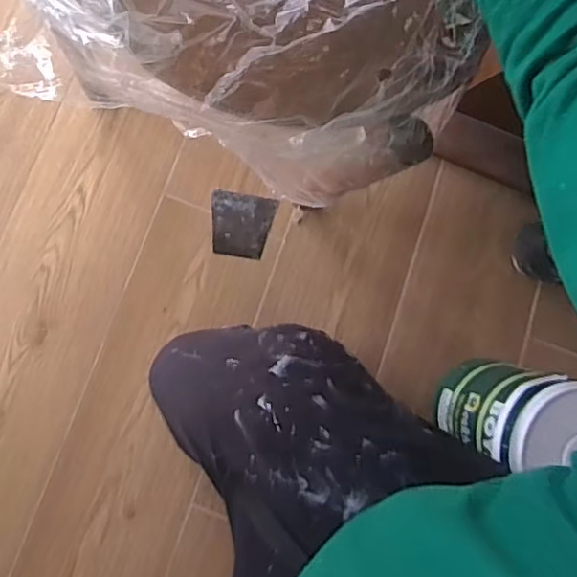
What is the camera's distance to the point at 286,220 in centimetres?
89.3

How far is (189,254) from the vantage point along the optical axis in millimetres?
862

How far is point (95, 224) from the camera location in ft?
2.706

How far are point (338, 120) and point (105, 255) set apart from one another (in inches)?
20.17

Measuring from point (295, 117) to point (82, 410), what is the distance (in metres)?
0.593

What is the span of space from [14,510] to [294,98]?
28.51 inches

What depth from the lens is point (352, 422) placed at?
2.130 ft

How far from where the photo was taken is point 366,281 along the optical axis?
93.1 centimetres

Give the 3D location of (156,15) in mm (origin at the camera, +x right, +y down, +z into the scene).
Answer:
(-92, -191, 352)

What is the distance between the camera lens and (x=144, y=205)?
0.841 meters

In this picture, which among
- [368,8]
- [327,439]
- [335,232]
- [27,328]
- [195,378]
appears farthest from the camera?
[335,232]

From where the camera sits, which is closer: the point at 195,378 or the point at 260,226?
the point at 195,378

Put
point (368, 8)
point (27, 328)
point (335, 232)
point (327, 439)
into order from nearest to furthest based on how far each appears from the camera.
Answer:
point (368, 8) < point (327, 439) < point (27, 328) < point (335, 232)

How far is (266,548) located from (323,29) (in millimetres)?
533

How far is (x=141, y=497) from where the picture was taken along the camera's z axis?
86.6cm

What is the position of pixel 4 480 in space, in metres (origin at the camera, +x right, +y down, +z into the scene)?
(-0.409, 0.265, 0.821)

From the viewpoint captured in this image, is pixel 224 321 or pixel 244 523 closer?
pixel 244 523

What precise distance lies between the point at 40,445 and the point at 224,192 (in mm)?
455

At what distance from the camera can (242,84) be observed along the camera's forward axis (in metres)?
0.409

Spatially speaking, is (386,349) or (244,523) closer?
(244,523)

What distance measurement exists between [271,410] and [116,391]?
0.293 m

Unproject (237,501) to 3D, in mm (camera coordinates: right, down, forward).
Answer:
(-65, 226, 693)

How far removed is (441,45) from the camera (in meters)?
0.469
